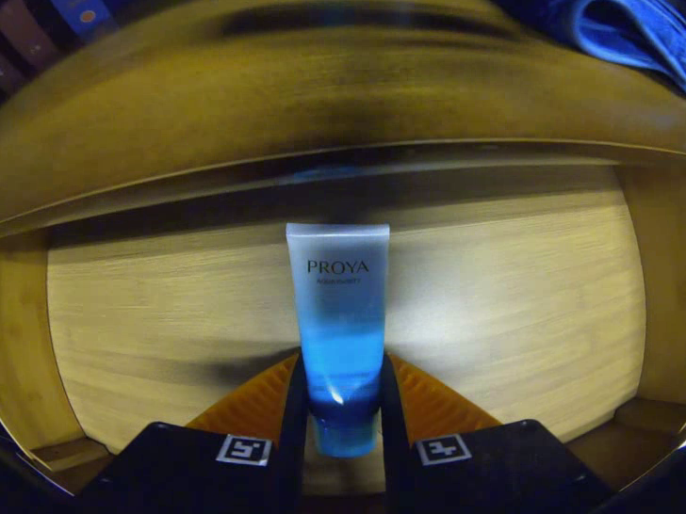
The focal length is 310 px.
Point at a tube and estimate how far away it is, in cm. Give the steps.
Position in the image: (339, 330)
Edges: (299, 340), (384, 341)
Size in pixels = sqrt((384 - 299)**2 + (341 - 340)**2) = 85 px
Real size ~ 3.2 cm
Distance = focal length * real size / size in pixels = 310 * 3.2 / 85 = 11.7 cm
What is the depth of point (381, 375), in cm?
12.0
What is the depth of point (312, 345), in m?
0.110
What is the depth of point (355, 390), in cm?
11.2
